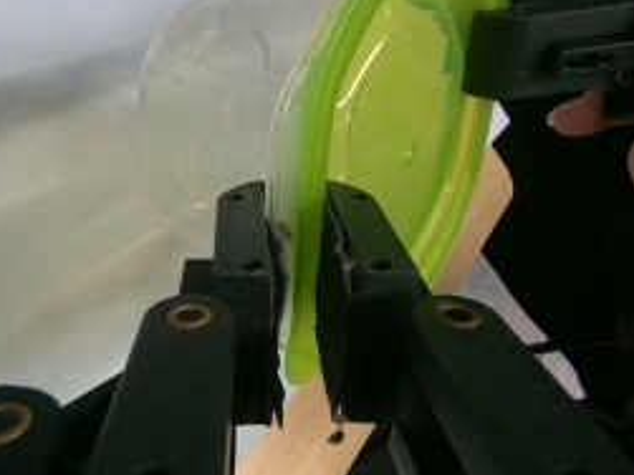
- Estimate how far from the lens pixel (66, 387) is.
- 17.0 cm
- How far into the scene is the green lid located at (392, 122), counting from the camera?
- 15.8 cm
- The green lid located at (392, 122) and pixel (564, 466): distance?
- 12.0 cm
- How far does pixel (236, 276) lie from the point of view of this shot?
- 7.9 cm
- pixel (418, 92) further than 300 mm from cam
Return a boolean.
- false
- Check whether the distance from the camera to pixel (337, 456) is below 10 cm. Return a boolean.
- false
